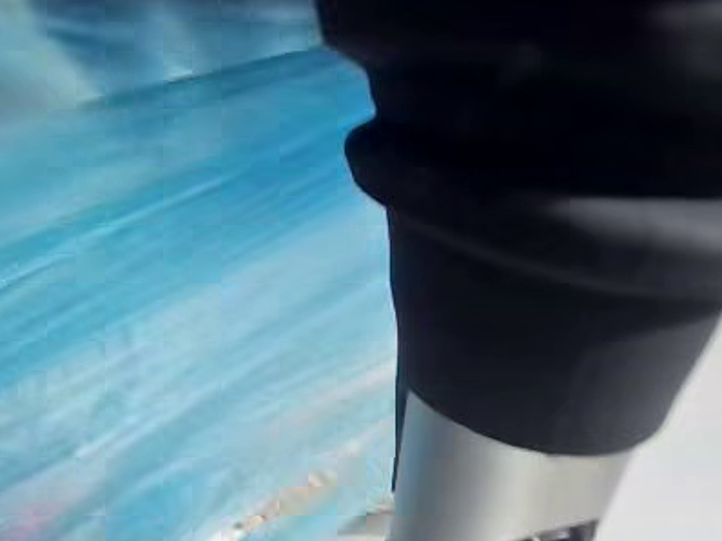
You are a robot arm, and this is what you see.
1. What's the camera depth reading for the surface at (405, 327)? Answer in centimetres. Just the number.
8.5
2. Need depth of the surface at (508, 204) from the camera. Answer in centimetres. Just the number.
6.0
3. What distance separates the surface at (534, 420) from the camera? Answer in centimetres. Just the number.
7.6
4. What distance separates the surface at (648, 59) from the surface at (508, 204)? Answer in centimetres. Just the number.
1.8
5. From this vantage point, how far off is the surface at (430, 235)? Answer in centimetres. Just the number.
7.0
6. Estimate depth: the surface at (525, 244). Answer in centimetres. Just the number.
6.1
